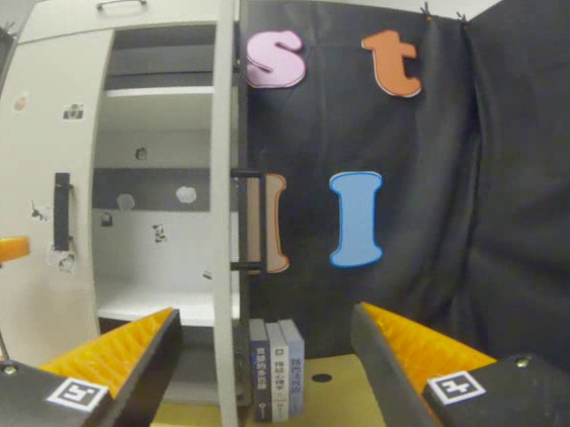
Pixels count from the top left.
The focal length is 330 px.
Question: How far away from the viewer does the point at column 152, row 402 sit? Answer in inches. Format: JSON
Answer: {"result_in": 3.7}

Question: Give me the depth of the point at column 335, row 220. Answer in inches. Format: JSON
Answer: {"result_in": 34.1}

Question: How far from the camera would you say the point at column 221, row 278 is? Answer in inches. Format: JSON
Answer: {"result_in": 10.3}

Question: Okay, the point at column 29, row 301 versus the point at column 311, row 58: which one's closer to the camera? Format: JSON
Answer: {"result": "point at column 29, row 301"}

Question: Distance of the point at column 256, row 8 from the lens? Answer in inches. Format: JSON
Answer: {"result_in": 34.2}

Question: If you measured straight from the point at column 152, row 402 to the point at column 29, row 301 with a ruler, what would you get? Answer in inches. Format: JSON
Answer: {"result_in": 20.9}

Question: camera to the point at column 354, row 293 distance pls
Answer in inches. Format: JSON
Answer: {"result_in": 35.0}

